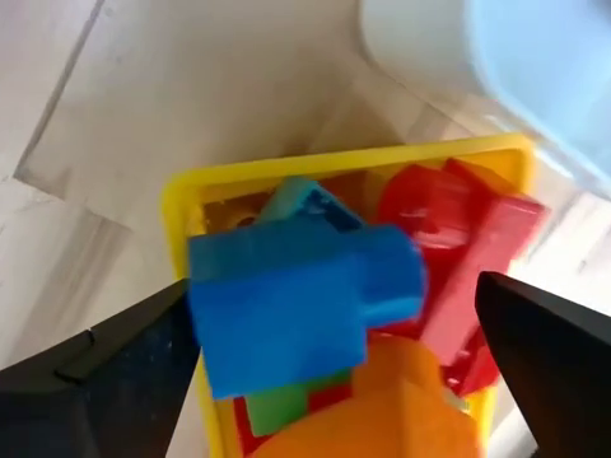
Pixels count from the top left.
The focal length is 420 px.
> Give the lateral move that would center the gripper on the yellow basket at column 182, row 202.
1.7 inches to the left
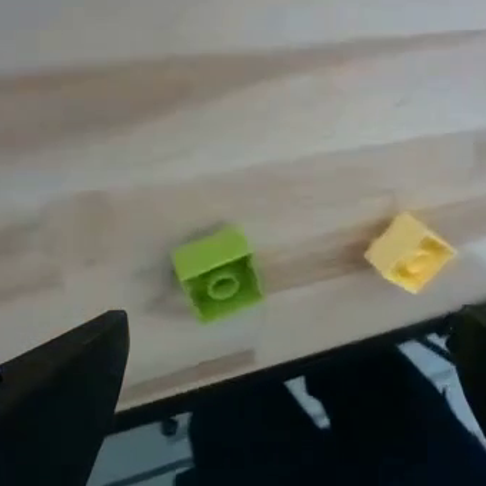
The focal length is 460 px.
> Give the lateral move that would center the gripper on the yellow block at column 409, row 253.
2.8 inches to the right
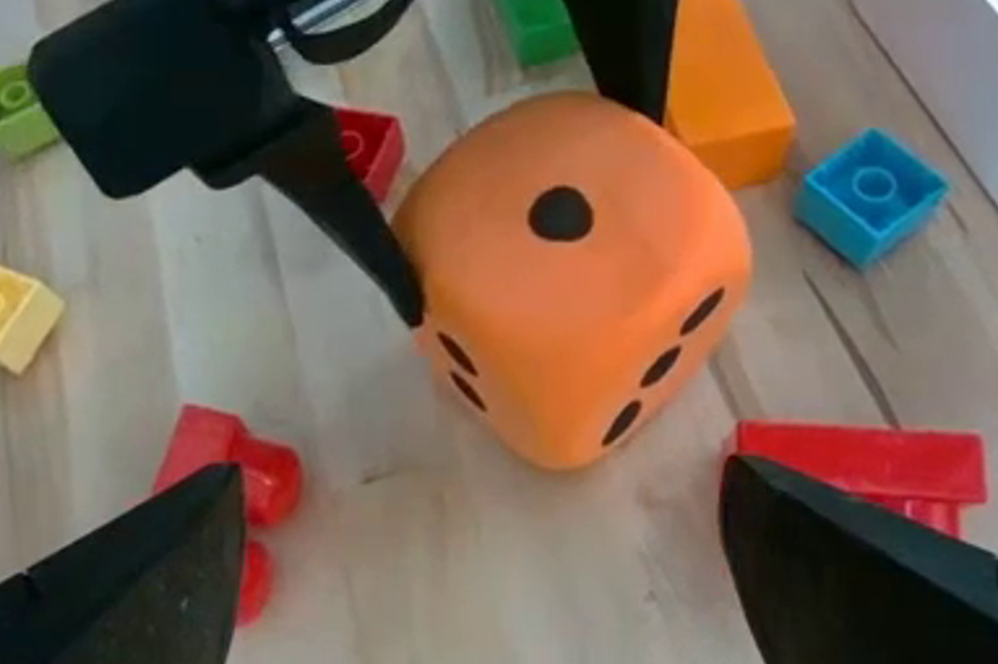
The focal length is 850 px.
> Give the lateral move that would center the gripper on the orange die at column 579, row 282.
1.1 inches to the right
